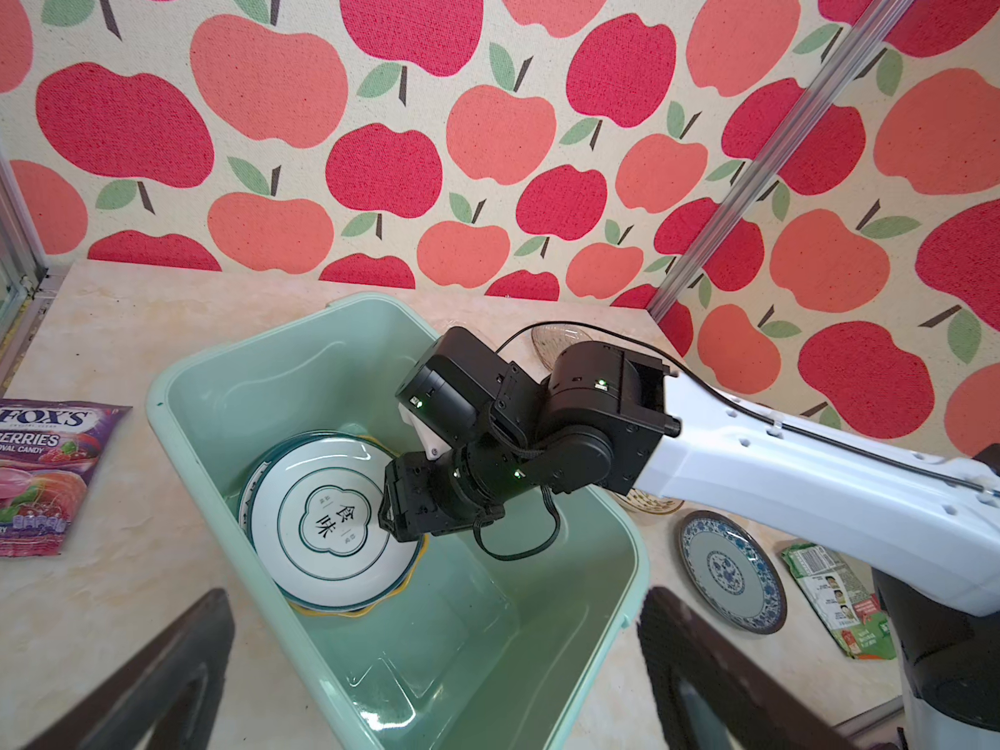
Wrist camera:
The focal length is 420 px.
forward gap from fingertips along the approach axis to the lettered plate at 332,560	23.0 cm
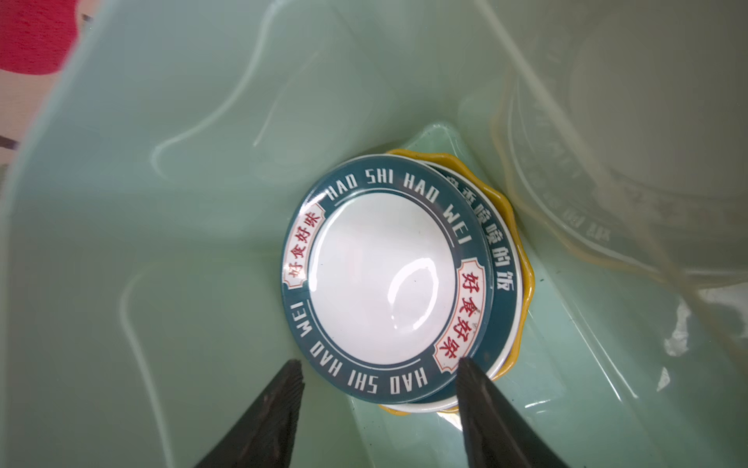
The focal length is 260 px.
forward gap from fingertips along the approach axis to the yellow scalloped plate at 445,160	14.8 cm
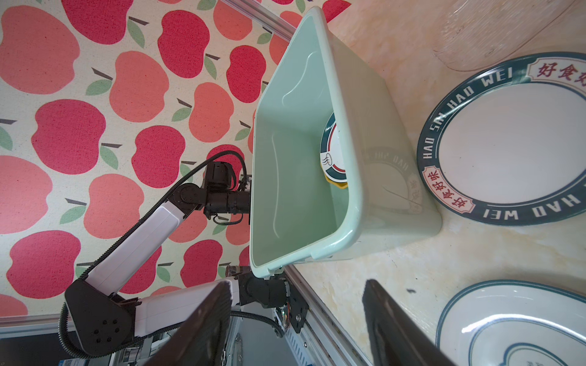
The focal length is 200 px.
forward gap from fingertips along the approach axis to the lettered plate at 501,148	16.1 cm
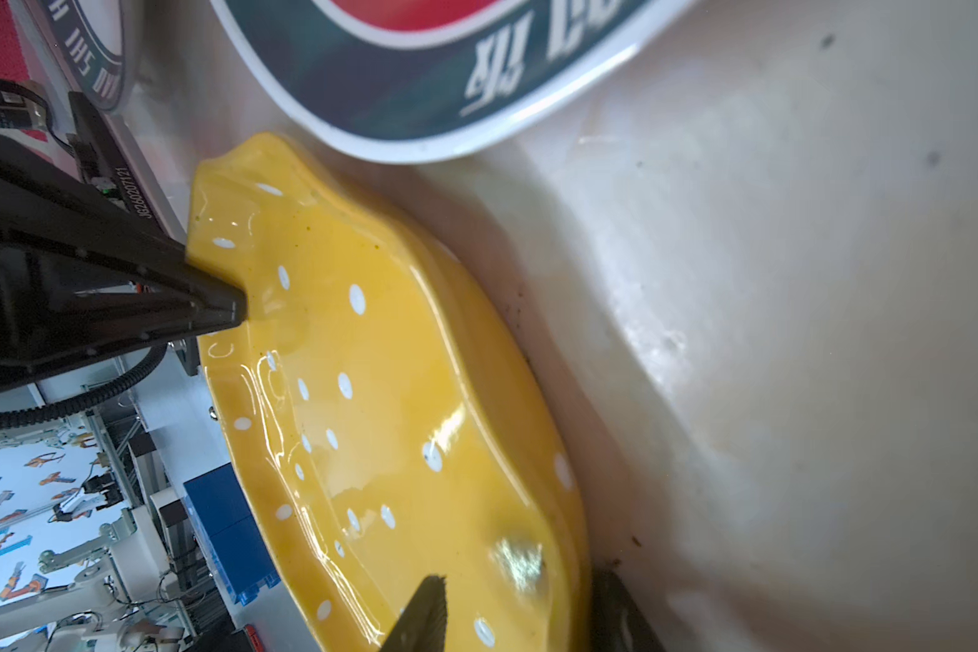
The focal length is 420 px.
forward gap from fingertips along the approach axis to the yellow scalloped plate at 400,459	3.9 cm
